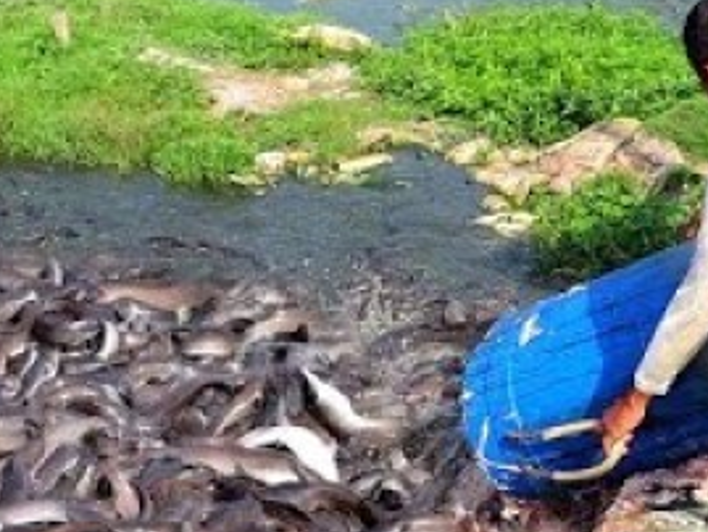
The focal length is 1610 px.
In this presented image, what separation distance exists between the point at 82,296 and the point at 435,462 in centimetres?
276

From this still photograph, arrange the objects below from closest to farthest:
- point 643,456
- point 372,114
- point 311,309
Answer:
1. point 643,456
2. point 311,309
3. point 372,114

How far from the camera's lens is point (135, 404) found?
854 cm

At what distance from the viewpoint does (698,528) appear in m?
6.04

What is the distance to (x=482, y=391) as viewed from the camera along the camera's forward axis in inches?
276

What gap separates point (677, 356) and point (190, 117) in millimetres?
8625

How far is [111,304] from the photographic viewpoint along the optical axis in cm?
956

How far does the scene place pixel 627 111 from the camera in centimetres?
1275

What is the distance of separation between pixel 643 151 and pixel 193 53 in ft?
17.5

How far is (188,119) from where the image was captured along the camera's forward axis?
13.6 m

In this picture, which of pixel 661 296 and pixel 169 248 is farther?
pixel 169 248

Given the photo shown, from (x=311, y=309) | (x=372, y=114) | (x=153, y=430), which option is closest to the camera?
(x=153, y=430)

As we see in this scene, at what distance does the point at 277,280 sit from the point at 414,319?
4.30ft

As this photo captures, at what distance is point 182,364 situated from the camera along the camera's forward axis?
29.1 ft

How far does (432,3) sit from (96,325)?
9552mm

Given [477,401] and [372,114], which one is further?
[372,114]

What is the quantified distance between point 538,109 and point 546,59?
3.35ft

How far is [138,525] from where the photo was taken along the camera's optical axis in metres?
7.31

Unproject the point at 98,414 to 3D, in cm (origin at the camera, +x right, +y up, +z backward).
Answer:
(-130, -76, -832)

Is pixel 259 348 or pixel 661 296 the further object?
pixel 259 348

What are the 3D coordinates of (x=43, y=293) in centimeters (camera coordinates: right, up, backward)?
(-187, -17, -983)

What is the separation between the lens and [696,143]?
11.7 meters

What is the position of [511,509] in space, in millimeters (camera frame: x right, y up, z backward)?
(712, -1096, -7252)
